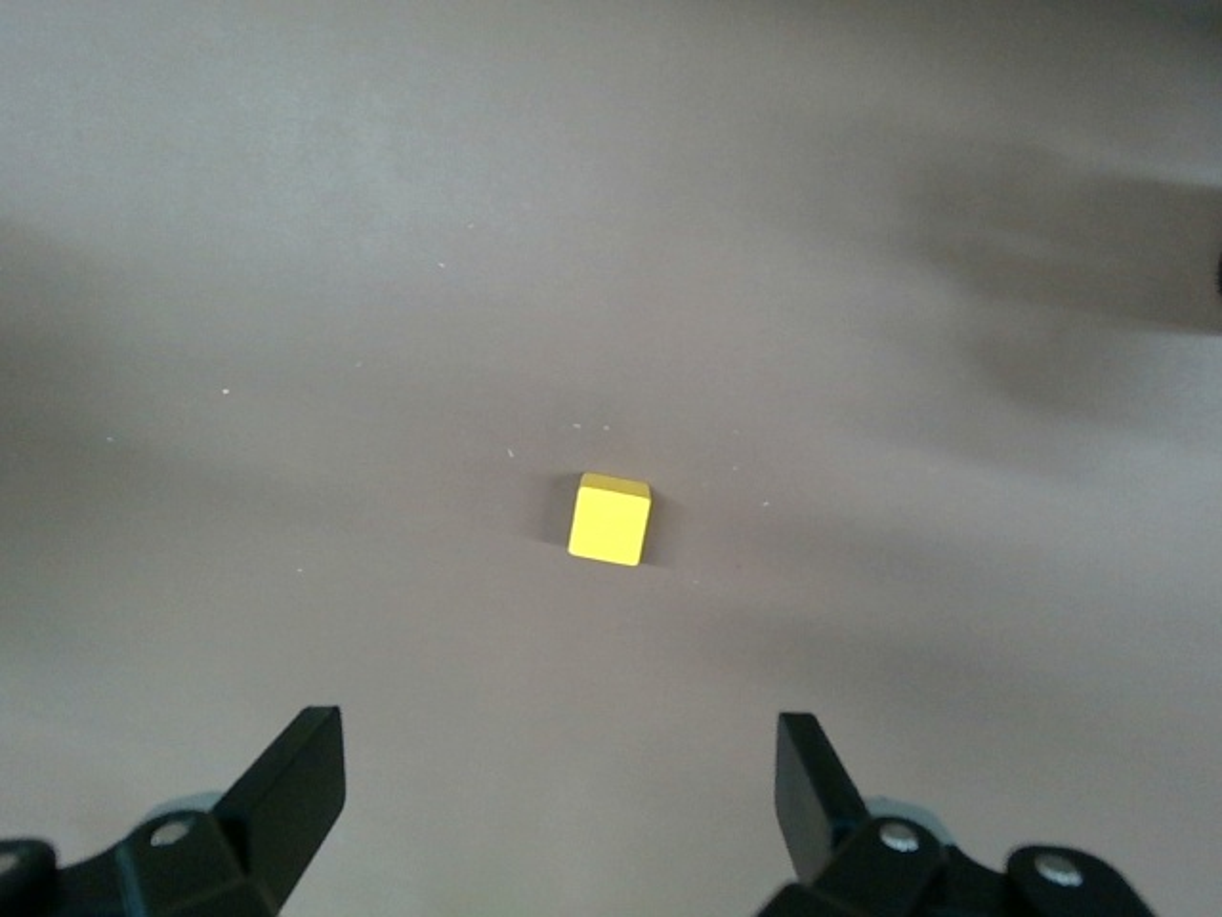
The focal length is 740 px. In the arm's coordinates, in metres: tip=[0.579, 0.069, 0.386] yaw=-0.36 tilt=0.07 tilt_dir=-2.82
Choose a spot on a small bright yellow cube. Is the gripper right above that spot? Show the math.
Small bright yellow cube: pixel (613, 505)
Where the gripper would land: (624, 458)
Error right in the image: about -0.007 m
Error up in the image: about -0.024 m
Image right, in the arm's axes = (cos(yaw), sin(yaw)) = (cos(-0.36), sin(-0.36)) = (0.936, -0.352)
Image up, in the arm's axes = (-sin(yaw), cos(yaw)) = (0.352, 0.936)
Move = error right * image right + error up * image up = -0.007 * (0.936, -0.352) + (-0.024) * (0.352, 0.936) = (-0.015, -0.020) m
New position = tip + move = (0.579, 0.069) + (-0.015, -0.020) = (0.564, 0.049) m
Distance to move = sqrt((-0.015)^2 + (-0.020)^2) = 0.025 m
Lined up (within 0.02 m)? 0.025 >= 0.02, so no
